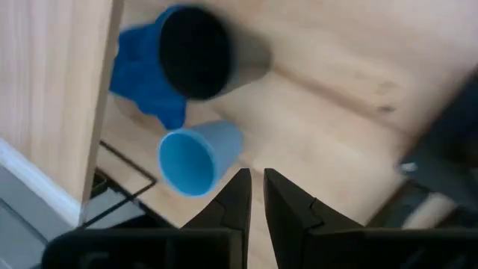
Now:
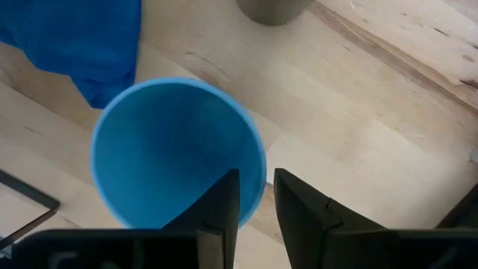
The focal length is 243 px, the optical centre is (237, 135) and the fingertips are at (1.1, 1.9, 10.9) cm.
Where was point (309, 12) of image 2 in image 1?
[273, 71]
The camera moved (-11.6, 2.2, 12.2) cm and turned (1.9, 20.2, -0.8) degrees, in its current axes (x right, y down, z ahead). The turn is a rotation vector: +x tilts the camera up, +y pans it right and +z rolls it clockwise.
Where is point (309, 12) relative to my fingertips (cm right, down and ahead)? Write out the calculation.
Match in image 1: (273, 71)
Lens distortion: small
Corrected for the turn = (273, 71) rotated by (-1.9, -20.2, 0.8) degrees = (187, 79)
Disparity in x = 187 − 309 = -122 px
Pixels from centre = 187 − 237 = -50 px
Depth = (focal length × move right − pixels from centre × move ahead) ÷ disparity = (243 × (-11.6) − (-50) × 12.2) ÷ (-122) = (-2818.8 − (-610)) ÷ (-122) = -2208.8 ÷ (-122) = 18.1 cm
Right of the camera = (x − centre x) × depth ÷ focal length = (309 − 237) × 18.1 ÷ 243 = 5.4 cm
Down from the camera = (y − centre y) × depth ÷ focal length = (12 − 135) × 18.1 ÷ 243 = -9.2 cm
From the fingertips = (right, down, depth) − fingertips = (5.4, -9.2, 18.1) − (1.1, 1.9, 10.9) = (4.3, -11.1, 7.2) cm
Would closing now pinch that exact spot? no
